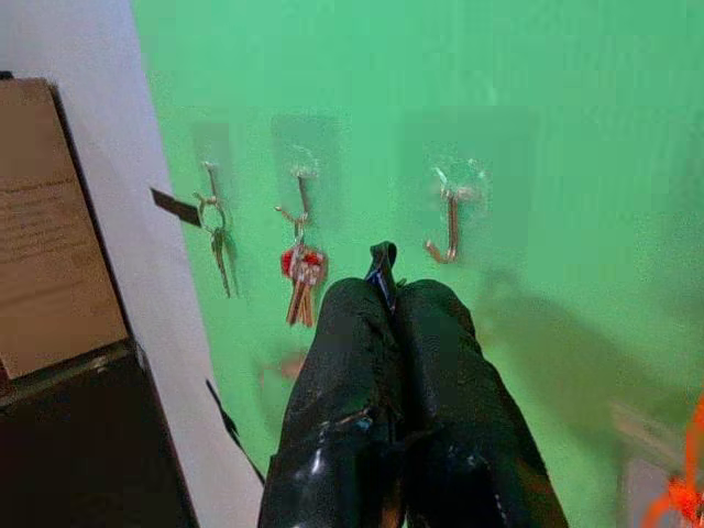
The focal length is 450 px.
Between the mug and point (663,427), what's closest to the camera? can't see any mug
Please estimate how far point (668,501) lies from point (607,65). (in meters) 0.12
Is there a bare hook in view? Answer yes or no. yes
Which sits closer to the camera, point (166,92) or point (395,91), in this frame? point (395,91)
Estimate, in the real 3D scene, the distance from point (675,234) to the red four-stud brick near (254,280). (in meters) not in this picture
